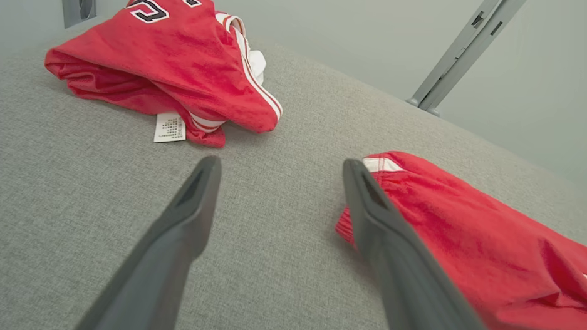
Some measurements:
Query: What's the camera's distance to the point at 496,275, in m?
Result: 0.209
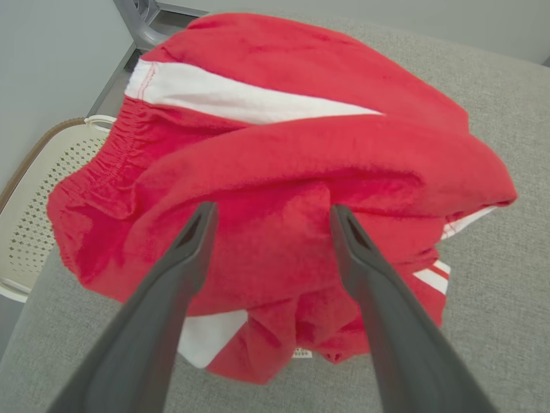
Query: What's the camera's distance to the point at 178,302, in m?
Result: 0.070
